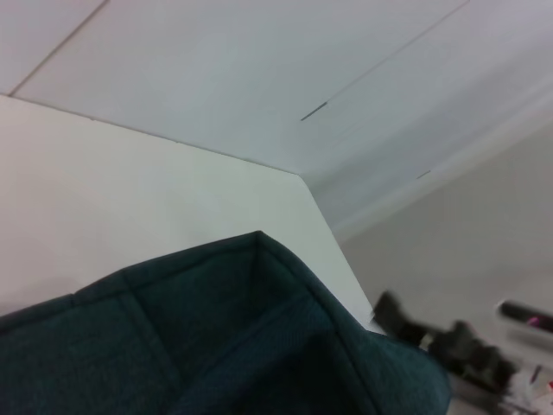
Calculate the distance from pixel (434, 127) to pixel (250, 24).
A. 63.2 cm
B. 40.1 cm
A

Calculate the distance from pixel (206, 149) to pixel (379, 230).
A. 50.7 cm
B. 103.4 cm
B

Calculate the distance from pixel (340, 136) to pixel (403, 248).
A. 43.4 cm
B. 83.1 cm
B

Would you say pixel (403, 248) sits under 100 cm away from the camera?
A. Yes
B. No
B

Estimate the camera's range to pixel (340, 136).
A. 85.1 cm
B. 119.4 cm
A

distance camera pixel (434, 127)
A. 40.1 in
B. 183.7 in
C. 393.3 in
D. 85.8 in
A

